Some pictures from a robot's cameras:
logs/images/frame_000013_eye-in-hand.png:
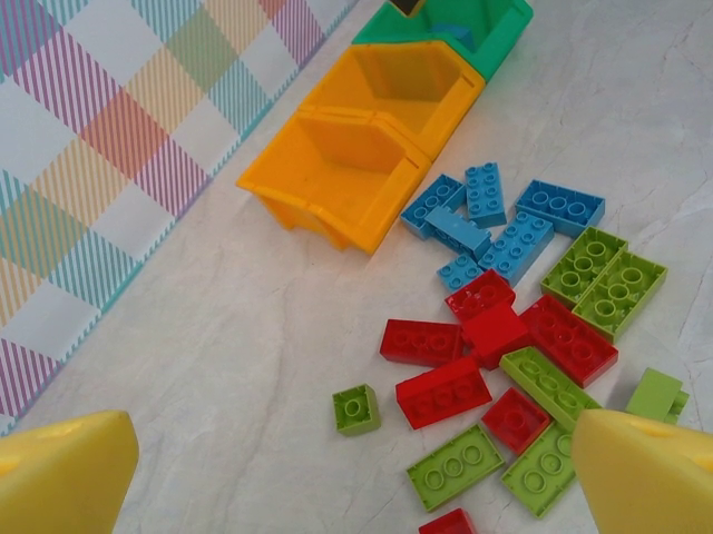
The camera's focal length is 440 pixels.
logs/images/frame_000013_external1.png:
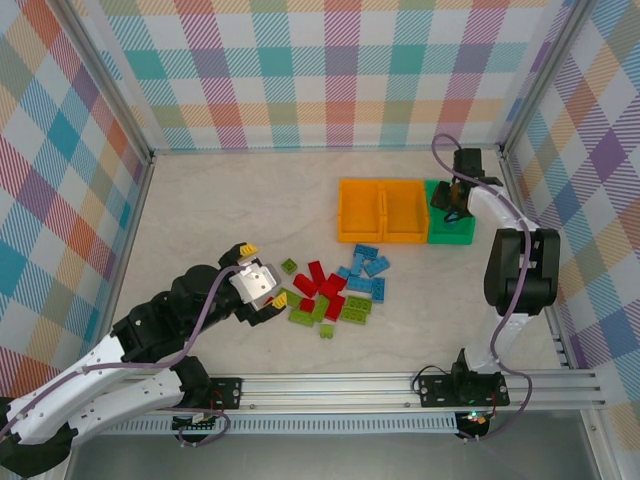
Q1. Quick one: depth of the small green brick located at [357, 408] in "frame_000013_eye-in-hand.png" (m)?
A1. 0.363

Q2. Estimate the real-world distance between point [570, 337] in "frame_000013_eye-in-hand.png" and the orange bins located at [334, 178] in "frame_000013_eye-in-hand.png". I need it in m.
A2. 0.332

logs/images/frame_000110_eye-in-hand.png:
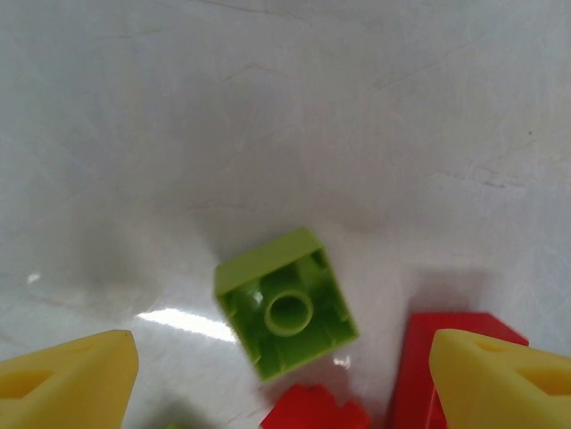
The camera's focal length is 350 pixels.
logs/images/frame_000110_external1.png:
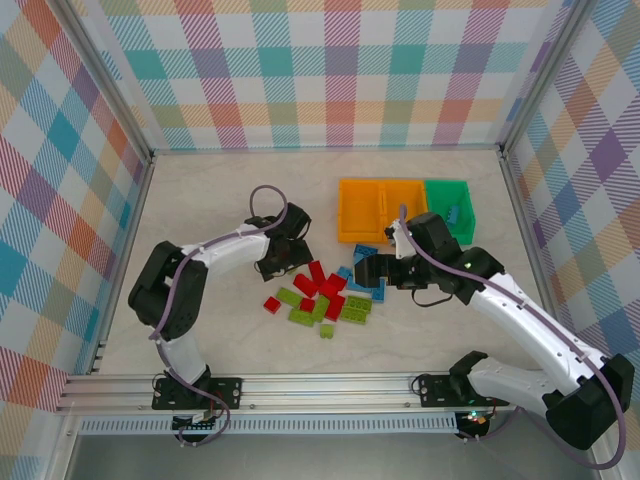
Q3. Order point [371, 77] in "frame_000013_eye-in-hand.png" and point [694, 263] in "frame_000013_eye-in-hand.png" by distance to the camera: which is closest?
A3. point [694, 263] in "frame_000013_eye-in-hand.png"

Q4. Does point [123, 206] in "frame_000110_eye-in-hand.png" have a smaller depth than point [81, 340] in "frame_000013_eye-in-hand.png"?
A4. Yes

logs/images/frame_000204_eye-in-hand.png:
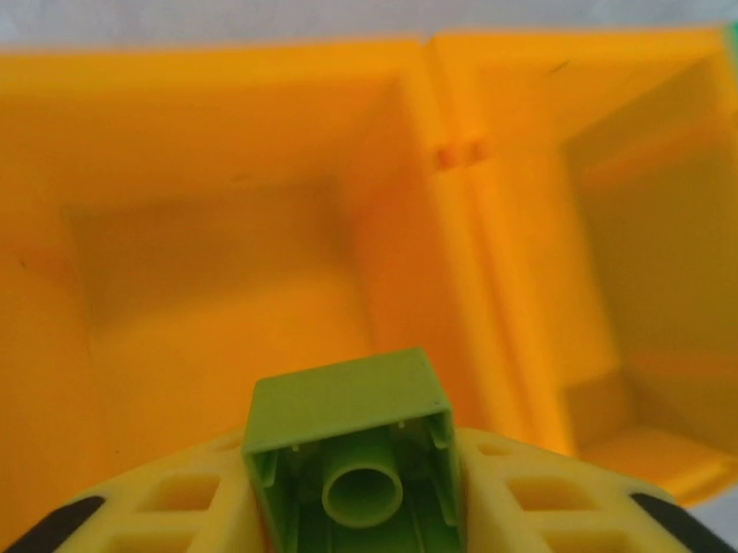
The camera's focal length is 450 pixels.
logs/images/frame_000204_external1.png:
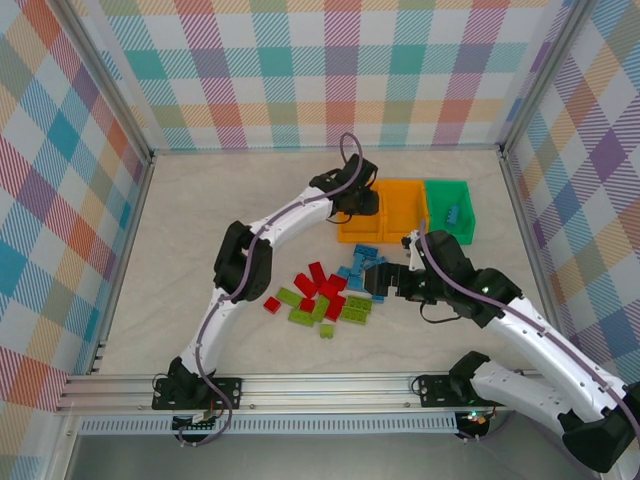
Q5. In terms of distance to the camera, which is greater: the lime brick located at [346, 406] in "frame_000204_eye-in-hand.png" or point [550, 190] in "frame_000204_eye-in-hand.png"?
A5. point [550, 190] in "frame_000204_eye-in-hand.png"

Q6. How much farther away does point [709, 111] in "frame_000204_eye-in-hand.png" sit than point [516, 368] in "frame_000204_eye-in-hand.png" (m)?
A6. 0.046

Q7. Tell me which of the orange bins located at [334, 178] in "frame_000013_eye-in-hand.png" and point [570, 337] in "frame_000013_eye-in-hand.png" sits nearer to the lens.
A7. point [570, 337] in "frame_000013_eye-in-hand.png"

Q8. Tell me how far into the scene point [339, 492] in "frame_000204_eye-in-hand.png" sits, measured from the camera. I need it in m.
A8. 0.078

